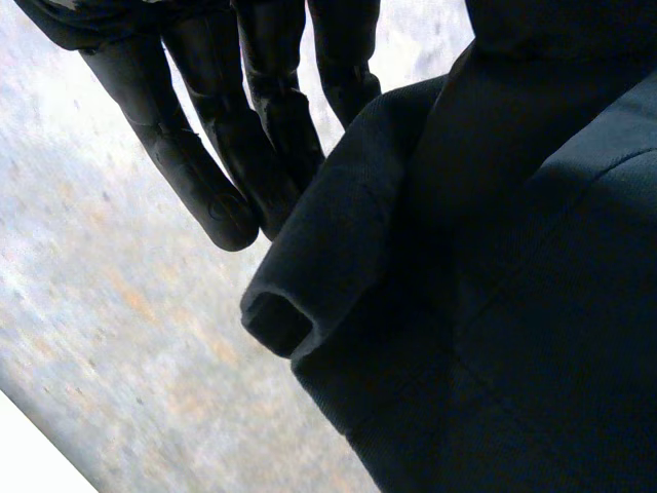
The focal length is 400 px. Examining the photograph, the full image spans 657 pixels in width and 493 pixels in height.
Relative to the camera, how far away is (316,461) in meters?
0.659

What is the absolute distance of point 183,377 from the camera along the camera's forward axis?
632mm

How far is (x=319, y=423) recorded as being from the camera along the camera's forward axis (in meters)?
0.656

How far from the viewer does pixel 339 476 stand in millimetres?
665

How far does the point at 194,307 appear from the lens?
2.053ft

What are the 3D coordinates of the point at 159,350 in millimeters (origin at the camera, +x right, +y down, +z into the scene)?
(-264, 157, 624)

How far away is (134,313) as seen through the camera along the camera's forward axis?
0.616 metres

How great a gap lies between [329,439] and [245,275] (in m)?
0.302

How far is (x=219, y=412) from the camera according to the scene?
64.3 cm

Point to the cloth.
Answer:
(308,267)

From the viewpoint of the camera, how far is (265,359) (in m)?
0.644

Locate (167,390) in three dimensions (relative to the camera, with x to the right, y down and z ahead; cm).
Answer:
(-25.4, 22.2, 63.0)
